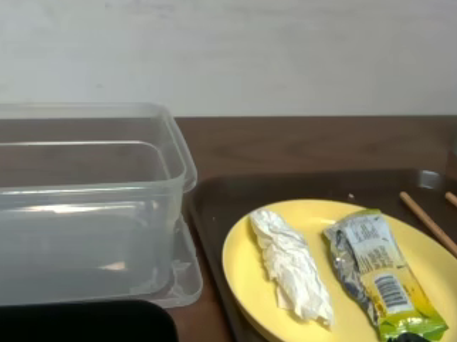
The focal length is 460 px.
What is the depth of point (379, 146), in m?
0.577
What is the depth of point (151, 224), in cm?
29.4
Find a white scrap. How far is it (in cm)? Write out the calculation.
Pixel: (304, 298)
Opposite edges: (270, 278), (313, 260)
Span in pixels = sqrt((313 - 270)**2 + (278 - 260)**2) = 47 px
True span ~ 3.5 cm
Distance = focal length * true span / span in pixels = 460 * 3.5 / 47 = 34.3 cm
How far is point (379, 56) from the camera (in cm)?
62.2
